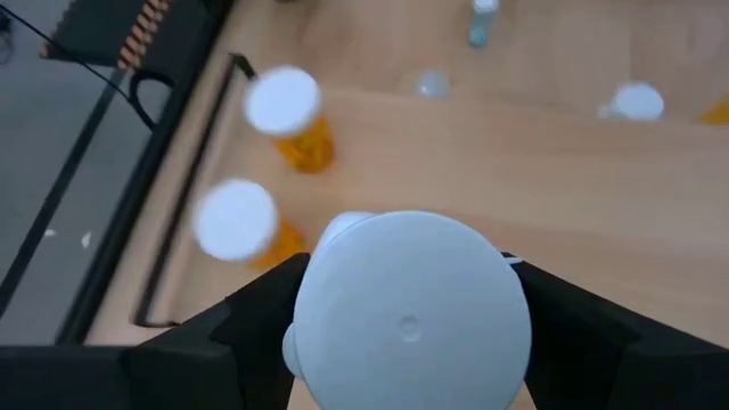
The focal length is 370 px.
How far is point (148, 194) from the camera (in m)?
0.45
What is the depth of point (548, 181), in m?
0.25
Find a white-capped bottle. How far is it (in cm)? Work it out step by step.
Pixel: (412, 313)
Opposite edges: (294, 310), (529, 310)
Size in the image = 529 - 294 = 235 px
Physical size ≈ 4.2 cm
Depth = focal length × physical size / size in the image = 370 × 4.2 / 235 = 6.6 cm
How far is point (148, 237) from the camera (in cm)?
43.6
